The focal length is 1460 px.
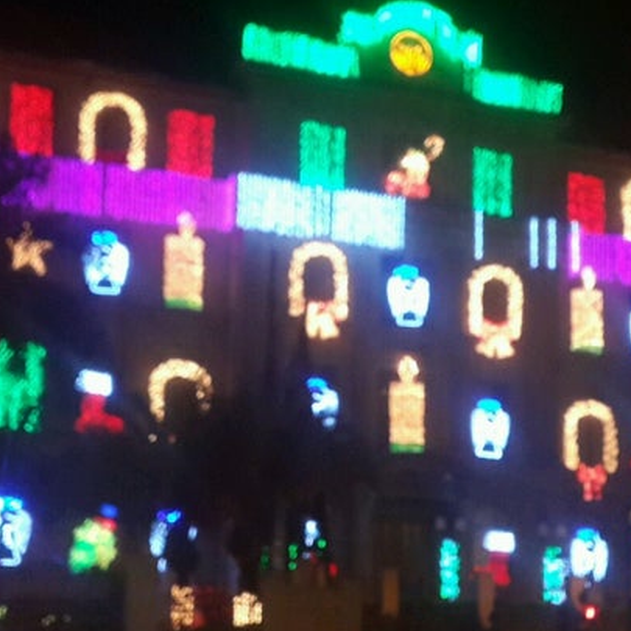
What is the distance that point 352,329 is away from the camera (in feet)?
142

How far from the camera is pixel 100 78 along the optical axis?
1671 inches

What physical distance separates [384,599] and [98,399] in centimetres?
966

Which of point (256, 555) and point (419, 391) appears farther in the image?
point (419, 391)

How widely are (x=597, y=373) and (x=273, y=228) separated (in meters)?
11.7

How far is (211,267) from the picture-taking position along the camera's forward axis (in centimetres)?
4306

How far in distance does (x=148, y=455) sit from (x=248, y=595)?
619 centimetres

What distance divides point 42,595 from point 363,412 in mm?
10815

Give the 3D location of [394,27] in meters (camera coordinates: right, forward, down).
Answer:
(2.45, 44.93, -8.89)

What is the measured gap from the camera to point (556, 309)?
4603 centimetres

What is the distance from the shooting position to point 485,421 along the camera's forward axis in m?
44.5

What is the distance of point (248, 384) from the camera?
40190 millimetres

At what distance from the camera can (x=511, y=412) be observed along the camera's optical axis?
147ft

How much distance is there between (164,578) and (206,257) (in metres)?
14.1

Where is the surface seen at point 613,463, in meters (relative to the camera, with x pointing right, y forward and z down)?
(9.33, 45.69, 4.64)

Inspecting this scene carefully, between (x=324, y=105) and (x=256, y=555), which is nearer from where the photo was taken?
(x=256, y=555)

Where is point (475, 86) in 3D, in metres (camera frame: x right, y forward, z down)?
(5.05, 45.84, -7.20)

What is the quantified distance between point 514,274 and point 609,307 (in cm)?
379

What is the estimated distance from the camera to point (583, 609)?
103ft

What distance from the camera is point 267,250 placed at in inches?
1678
